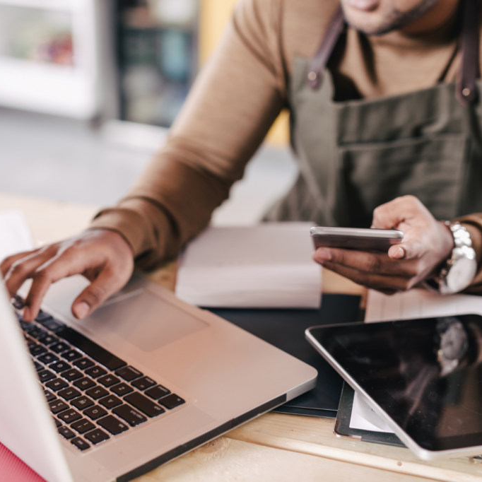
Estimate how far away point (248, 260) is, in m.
0.763
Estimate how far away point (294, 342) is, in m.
0.707
